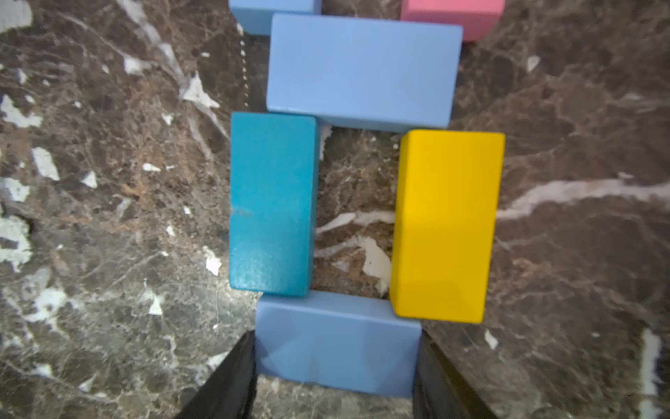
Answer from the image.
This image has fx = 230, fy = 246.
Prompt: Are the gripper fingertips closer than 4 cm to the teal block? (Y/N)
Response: N

